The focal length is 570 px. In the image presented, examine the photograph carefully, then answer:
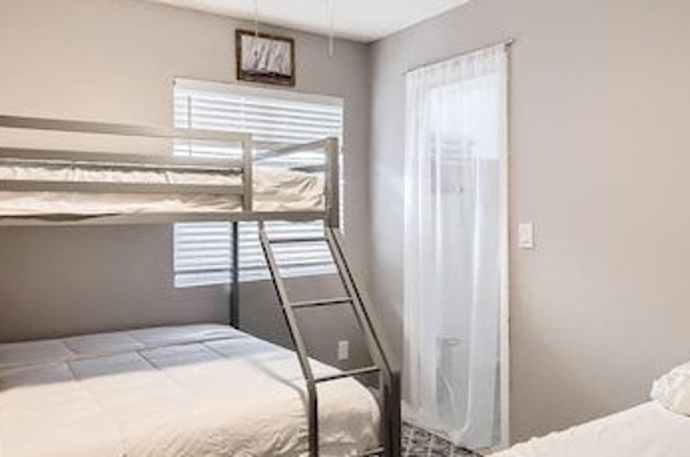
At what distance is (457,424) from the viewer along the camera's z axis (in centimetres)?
335

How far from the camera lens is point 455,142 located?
332cm

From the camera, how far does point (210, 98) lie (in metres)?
3.32

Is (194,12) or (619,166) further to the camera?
(194,12)

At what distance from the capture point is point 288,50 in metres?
3.61

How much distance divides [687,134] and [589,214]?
1.71 ft

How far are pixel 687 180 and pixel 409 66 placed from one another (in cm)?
177

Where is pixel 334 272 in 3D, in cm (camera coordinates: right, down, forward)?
(-9, 29, 387)

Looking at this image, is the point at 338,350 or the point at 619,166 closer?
the point at 619,166

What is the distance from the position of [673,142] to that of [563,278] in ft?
2.54

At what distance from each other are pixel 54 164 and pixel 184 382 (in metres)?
0.94

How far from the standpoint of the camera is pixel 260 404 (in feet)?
6.57

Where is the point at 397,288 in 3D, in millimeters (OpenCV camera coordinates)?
(326, 381, 3807)

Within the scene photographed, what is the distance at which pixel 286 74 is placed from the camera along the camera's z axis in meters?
3.60

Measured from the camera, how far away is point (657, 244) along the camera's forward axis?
2.51m

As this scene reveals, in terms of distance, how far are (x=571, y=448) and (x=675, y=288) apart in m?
1.07

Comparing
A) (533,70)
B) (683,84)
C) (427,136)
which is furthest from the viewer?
(427,136)

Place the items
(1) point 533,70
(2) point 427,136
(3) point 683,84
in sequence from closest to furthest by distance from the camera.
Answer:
1. (3) point 683,84
2. (1) point 533,70
3. (2) point 427,136

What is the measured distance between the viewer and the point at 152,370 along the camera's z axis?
2.31 meters

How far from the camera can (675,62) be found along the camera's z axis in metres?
2.42

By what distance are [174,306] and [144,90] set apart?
123cm

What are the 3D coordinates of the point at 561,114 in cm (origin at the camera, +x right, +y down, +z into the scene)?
(102, -55, 283)
